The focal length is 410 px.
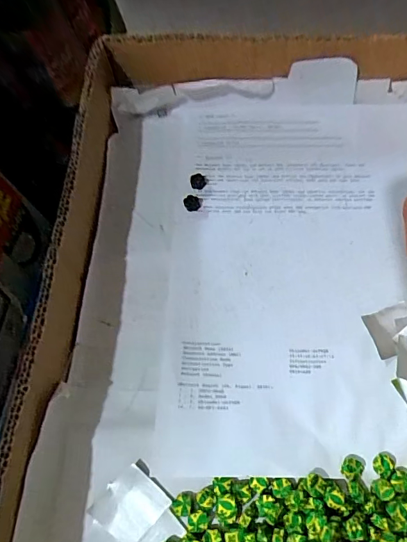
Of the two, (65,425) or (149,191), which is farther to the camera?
(149,191)

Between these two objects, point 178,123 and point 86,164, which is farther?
point 178,123

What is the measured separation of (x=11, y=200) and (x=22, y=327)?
0.466 feet

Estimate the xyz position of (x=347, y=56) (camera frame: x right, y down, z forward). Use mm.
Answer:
(112, -162, 333)

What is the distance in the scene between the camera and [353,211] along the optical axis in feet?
1.02

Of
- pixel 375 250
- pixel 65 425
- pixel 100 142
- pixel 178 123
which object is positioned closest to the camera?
pixel 65 425

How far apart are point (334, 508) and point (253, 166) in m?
0.26

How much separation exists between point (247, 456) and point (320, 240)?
16.4 centimetres

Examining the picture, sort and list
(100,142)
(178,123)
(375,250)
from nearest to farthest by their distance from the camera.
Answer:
(375,250) < (100,142) < (178,123)

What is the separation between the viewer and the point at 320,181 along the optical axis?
0.33 metres

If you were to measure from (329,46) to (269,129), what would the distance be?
0.07 m

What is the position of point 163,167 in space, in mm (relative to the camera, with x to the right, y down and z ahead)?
(-30, -79, 354)

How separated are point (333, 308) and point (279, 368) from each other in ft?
0.19

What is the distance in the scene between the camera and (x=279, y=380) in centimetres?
26.1

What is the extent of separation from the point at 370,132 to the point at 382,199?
0.232ft

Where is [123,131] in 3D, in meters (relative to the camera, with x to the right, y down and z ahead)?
(-0.062, -0.109, 0.368)

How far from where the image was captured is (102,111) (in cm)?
34.6

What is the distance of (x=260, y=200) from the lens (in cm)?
32.9

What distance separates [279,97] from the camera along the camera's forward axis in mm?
360

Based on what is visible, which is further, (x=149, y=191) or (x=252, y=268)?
(x=149, y=191)

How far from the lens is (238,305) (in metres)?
0.29

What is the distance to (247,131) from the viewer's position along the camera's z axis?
36.6 centimetres

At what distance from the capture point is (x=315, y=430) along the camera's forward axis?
240 mm
